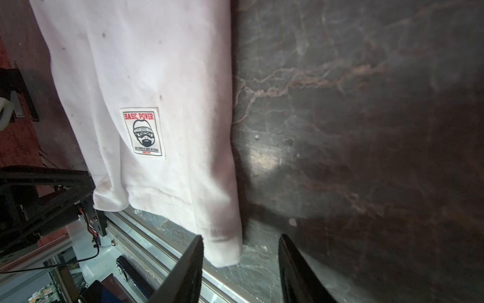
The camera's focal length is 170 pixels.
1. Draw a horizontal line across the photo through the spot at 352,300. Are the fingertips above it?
Yes.
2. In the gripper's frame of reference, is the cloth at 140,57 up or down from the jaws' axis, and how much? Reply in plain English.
Target offset 8.7 centimetres up.
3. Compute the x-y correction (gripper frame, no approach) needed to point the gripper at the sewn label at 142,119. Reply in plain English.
You'd move 7.1 centimetres to the left and 4.8 centimetres up.
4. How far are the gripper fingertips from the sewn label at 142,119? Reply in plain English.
10.6 centimetres away.
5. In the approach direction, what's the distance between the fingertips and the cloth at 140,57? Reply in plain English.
5.8 centimetres along the approach axis.
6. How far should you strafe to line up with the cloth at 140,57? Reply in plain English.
6.0 centimetres to the left, more or less.
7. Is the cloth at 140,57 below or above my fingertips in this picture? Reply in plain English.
The cloth at 140,57 appears above the fingertips in the picture.
